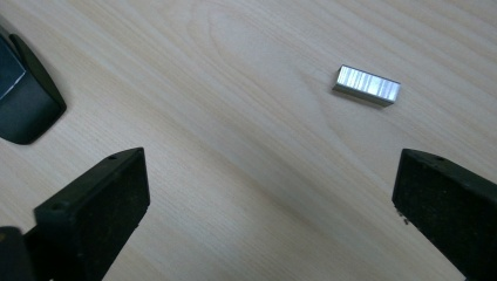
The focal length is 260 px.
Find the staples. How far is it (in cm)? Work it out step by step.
Position in the image: (368, 84)
Edges: (336, 76), (396, 96)
Size in pixels = √((396 - 336)² + (96 - 76)²) = 63 px
Real size ≈ 3.5 cm
Depth = focal length × real size / size in pixels = 260 × 3.5 / 63 = 14.4 cm
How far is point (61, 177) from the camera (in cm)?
16.6
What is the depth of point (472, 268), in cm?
6.3
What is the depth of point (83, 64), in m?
0.169
